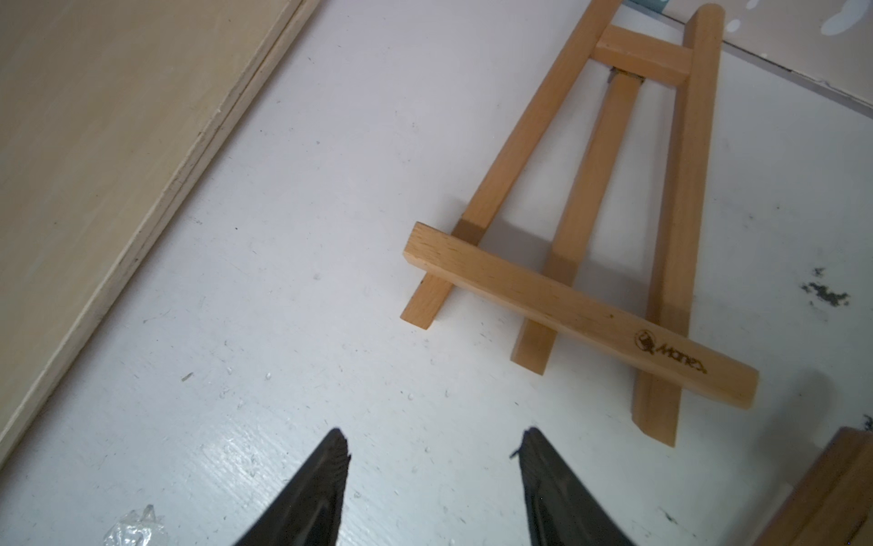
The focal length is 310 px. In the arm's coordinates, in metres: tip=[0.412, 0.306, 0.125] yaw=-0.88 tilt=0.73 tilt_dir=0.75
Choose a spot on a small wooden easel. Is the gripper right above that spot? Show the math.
Small wooden easel: pixel (589, 303)
Where the gripper would land: (443, 399)
Gap right in the picture ~ 0.078 m
Gap up in the picture ~ 0.051 m
Picture right, in the arm's axes = (cos(yaw), sin(yaw)) = (cos(-0.88), sin(-0.88)) = (0.637, -0.771)
Picture up, in the arm's axes = (-sin(yaw), cos(yaw)) = (0.771, 0.637)
Move = gap right * picture right + gap up * picture up = 0.078 * (0.637, -0.771) + 0.051 * (0.771, 0.637) = (0.089, -0.028) m
Target = tip + move = (0.412, 0.306) + (0.089, -0.028) = (0.501, 0.278) m
Distance to move = sqrt(0.089**2 + (-0.028)**2) = 0.093 m
Lined up (within 0.02 m)? 0.093 >= 0.02, so no
